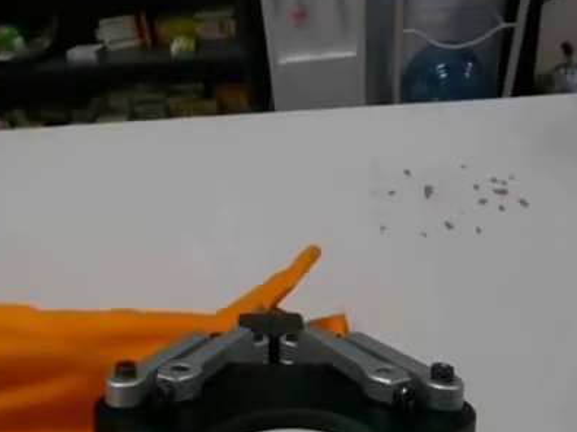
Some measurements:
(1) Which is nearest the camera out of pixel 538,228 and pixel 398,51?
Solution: Pixel 538,228.
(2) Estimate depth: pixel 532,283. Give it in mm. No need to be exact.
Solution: 334 mm.
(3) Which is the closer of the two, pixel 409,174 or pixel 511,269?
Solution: Pixel 511,269.
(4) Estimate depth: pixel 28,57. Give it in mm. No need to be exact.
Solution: 1697 mm.
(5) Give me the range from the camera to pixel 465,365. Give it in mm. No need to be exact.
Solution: 293 mm.
